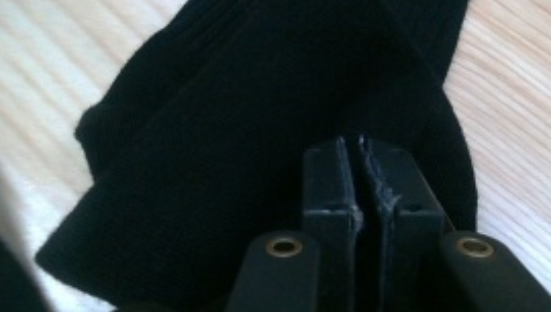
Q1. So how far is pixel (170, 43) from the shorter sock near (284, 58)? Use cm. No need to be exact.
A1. 3

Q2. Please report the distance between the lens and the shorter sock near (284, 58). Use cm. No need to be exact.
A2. 10

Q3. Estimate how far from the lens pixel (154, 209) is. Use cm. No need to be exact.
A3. 9

